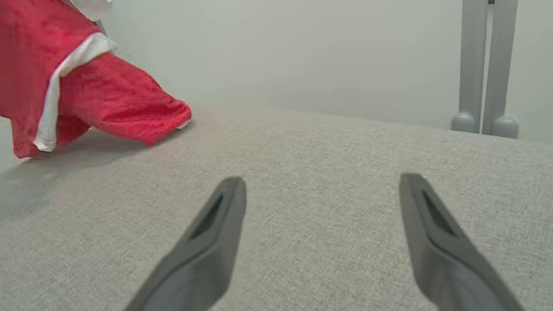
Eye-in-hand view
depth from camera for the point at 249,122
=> 45.4 cm.
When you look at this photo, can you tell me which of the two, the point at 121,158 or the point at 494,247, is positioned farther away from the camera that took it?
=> The point at 121,158.
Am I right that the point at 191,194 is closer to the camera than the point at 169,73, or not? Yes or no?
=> Yes.
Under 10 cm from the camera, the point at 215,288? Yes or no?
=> Yes.
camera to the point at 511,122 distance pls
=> 61.5 cm.
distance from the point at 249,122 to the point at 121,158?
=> 14.5 cm.
